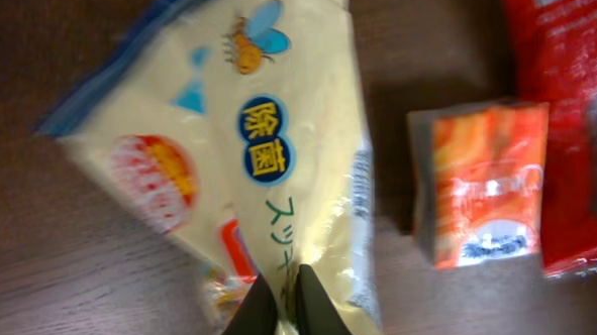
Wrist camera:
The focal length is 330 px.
Input: Tell me if point (591, 27) is beyond 2.4 inches from the camera. (yes/no)
Output: yes
Input: 5 inches — is point (27, 211) closer than that to the camera? (yes/no)
Output: no
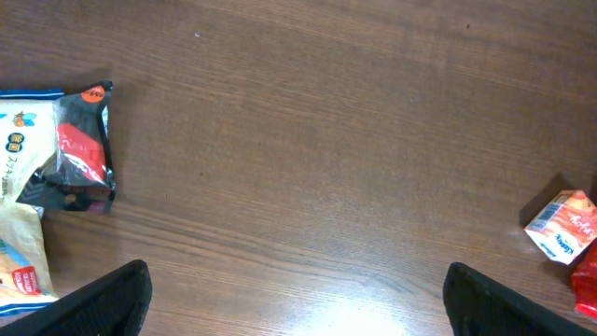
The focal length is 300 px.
Input: Tell me if point (140, 49) is beyond 20 inches from the camera. (yes/no)
Output: no
Input: 19 inches — is point (464, 77) closer than that to the camera? (yes/no)
Output: yes
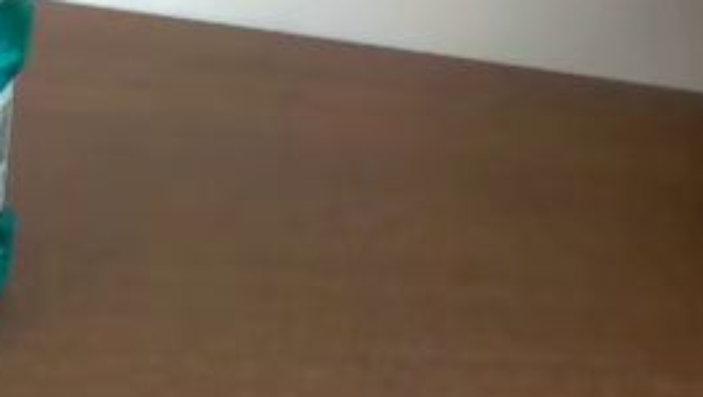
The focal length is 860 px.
Input: Tell me if point (352, 183) is beyond 9 inches from the camera. (yes/no)
Output: yes
Input: 40 inches — is point (257, 218) closer than that to the camera? (yes/no)
Output: yes
